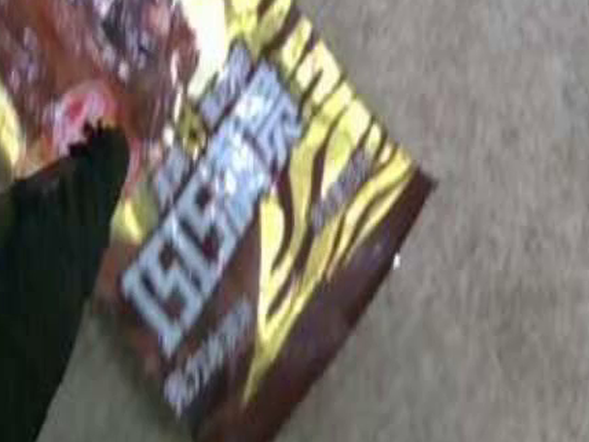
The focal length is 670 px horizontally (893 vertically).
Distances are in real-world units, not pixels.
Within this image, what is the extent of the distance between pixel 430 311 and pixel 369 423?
0.031 m

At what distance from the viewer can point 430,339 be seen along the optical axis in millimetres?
187

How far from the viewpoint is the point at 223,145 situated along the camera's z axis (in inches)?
6.29

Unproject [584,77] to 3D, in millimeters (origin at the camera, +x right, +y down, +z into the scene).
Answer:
(107, -39, 236)

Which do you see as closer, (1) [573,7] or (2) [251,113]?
(2) [251,113]

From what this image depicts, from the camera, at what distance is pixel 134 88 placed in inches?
6.16

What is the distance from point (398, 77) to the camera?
0.199 meters

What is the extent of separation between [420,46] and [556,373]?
3.44 inches

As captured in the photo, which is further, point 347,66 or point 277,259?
point 347,66

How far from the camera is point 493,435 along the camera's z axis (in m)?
0.190

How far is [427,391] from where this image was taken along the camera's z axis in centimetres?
18.4

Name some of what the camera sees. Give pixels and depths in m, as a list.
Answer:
- wrapper (109,25): 0.157 m

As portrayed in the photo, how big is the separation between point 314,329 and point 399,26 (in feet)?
0.276

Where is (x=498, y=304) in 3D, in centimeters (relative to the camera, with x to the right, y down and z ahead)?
(6.2, 1.9, 19.9)

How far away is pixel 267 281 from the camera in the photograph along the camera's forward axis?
156mm

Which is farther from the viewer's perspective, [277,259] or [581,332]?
[581,332]

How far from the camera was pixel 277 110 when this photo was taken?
0.165m

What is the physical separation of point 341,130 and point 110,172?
0.214 feet
